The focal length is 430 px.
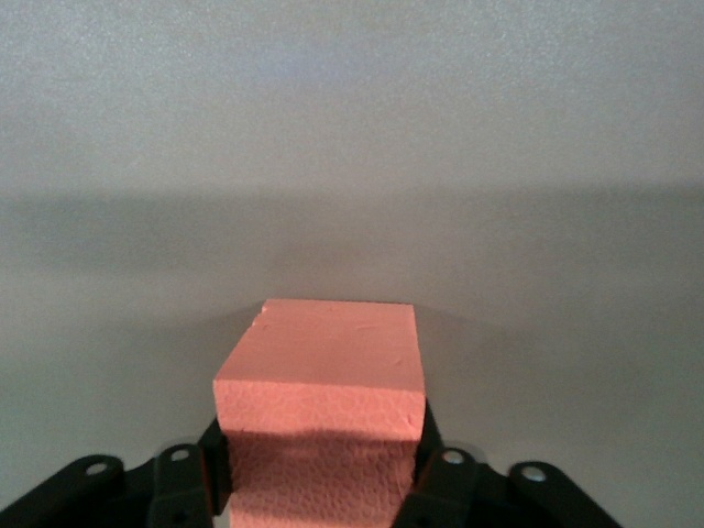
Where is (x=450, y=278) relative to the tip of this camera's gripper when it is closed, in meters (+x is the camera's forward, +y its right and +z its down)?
(0.002, 0.047, -0.058)

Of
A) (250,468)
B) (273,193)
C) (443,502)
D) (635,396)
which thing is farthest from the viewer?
(635,396)

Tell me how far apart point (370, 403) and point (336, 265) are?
0.203 feet

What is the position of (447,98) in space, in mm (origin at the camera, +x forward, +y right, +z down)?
(144, 31, -58)

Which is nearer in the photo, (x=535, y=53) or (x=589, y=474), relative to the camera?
(x=535, y=53)

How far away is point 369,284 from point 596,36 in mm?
113

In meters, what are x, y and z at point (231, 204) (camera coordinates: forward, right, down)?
(0.159, -0.046, -0.024)

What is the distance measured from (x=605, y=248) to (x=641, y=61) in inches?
2.51

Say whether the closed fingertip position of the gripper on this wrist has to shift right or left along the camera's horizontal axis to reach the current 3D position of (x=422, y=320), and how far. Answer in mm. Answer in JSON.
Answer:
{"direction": "right", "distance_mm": 38}

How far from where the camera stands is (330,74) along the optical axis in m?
0.14

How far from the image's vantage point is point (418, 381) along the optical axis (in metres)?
0.12

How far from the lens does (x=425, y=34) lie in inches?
5.44

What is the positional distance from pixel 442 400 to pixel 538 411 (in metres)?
0.04

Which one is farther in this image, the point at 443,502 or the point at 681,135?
the point at 681,135

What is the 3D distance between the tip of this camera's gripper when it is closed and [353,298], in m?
0.05

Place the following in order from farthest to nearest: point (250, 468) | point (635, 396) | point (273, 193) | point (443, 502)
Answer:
point (635, 396) > point (273, 193) > point (250, 468) > point (443, 502)

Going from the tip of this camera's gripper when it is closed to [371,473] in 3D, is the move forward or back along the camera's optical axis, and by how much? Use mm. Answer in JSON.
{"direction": "back", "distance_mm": 37}

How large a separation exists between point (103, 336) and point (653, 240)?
224 millimetres

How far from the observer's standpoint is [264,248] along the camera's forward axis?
165 mm

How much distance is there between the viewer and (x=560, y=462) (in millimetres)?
193

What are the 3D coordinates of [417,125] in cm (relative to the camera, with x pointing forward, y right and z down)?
(14.8, 2.2, -5.0)

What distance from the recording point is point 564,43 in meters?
0.14

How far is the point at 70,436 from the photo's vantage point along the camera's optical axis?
200 millimetres

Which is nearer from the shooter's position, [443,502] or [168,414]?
[443,502]

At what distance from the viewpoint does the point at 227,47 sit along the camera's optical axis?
14.2 cm

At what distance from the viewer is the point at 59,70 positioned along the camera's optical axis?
0.479ft
